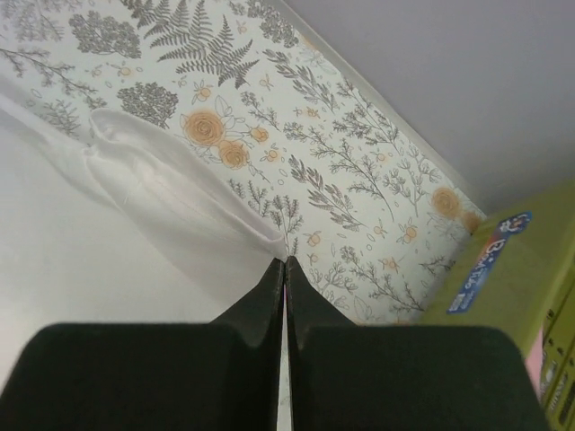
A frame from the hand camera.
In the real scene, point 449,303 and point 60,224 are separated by 35cm, point to point.
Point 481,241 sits 36cm from the camera.
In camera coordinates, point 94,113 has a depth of 33cm.
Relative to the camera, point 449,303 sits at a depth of 32cm.
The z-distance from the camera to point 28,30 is 34cm.
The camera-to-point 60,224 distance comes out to 30cm.
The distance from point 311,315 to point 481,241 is 33cm.
